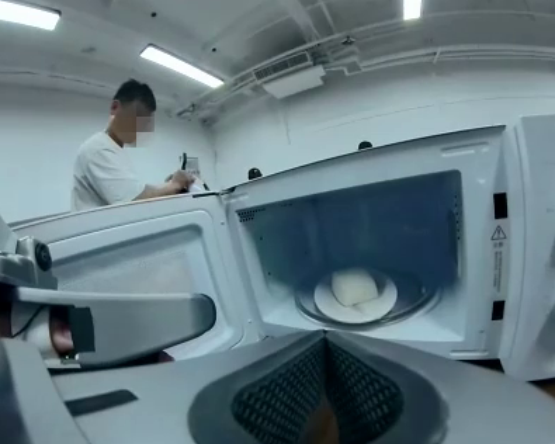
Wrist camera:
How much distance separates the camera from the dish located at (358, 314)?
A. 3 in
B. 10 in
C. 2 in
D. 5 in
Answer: B.
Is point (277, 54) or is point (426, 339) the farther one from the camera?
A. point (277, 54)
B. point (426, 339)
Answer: A.
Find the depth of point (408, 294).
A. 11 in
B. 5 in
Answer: A.
